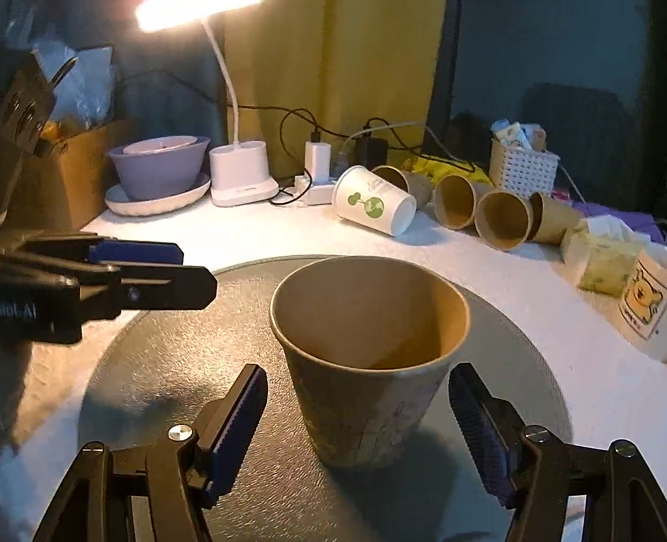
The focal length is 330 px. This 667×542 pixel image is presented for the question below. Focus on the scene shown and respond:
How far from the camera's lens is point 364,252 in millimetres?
346

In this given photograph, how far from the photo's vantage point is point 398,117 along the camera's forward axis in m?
0.48

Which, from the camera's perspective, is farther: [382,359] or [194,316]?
[194,316]

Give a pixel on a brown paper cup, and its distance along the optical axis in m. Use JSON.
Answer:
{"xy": [370, 359], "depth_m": 0.167}

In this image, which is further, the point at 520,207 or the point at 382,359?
the point at 520,207

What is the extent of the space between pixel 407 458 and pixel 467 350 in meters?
0.10

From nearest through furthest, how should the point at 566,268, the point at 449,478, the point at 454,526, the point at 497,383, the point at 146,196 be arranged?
the point at 454,526 → the point at 449,478 → the point at 497,383 → the point at 566,268 → the point at 146,196

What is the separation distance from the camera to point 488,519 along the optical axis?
107 mm

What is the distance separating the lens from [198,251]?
336mm

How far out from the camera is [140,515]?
0.10 metres

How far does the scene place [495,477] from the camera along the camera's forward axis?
0.07 meters

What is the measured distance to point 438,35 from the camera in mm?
389

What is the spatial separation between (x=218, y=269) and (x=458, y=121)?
20.61 inches

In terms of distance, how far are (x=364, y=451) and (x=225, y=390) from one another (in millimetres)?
97

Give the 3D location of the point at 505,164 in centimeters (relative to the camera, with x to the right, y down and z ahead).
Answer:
(26.1, -16.8, 43.7)

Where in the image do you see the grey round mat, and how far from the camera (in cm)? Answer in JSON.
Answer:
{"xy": [176, 385], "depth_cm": 17.7}

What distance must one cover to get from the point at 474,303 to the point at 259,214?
29.8 cm

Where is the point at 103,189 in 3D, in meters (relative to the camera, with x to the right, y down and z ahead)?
(-0.367, -0.132, 0.415)

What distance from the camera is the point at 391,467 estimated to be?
0.14 m
